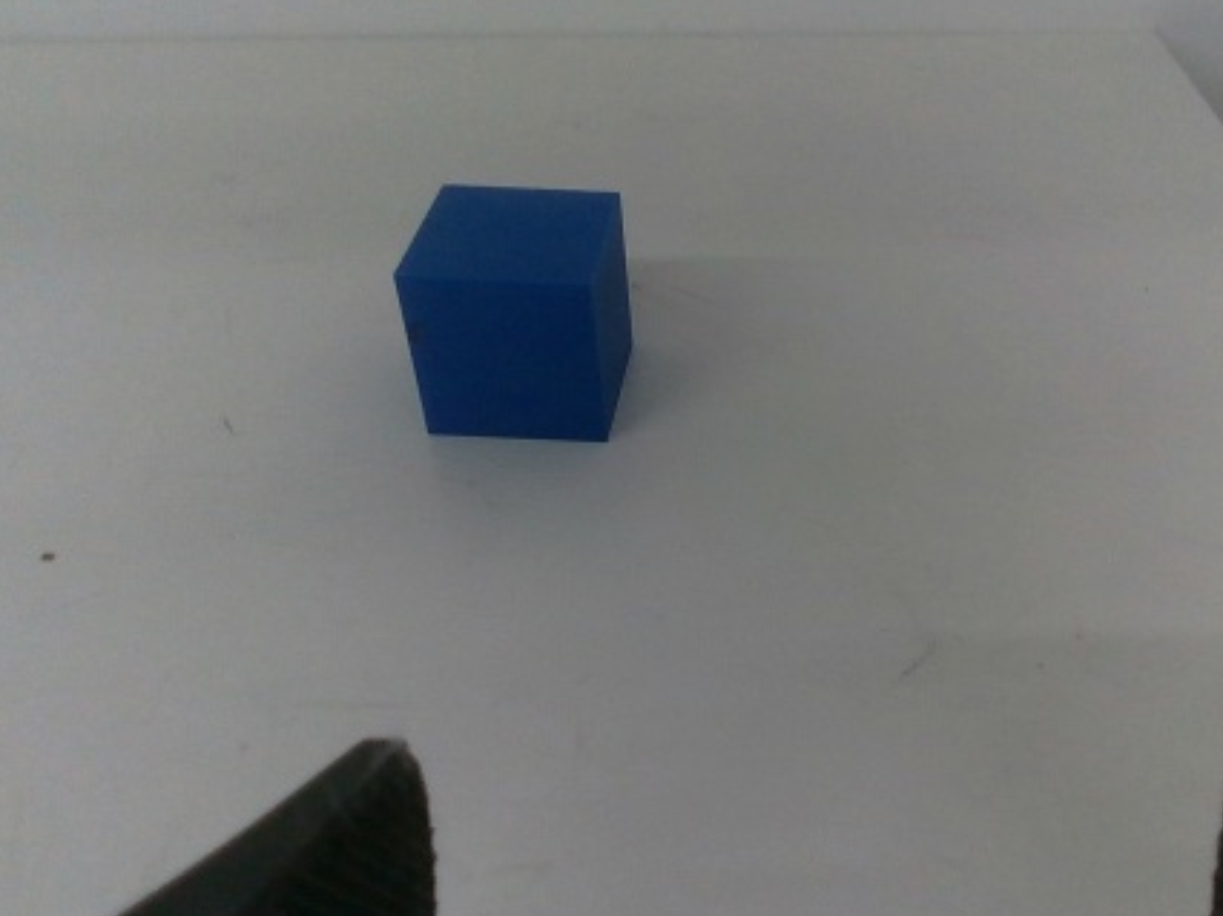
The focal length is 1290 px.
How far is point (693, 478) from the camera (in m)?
0.35
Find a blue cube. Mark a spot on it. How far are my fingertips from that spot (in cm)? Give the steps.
Where the fingertips would meet: pixel (821, 839), depth ≈ 11.9 cm
Blue cube: pixel (512, 308), depth ≈ 33.9 cm
Forward = object depth - fingertip depth = 33.9 - 11.9 = 22.0 cm
Right of the fingertips ≈ -6.7 cm
Down from the fingertips ≈ -7.9 cm
Straight-line distance = √(forward² + right² + down²) = √(22.0² + (-6.7)² + (-7.9)²) = 24.3 cm
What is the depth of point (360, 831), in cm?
9.8
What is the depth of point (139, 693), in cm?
29.5
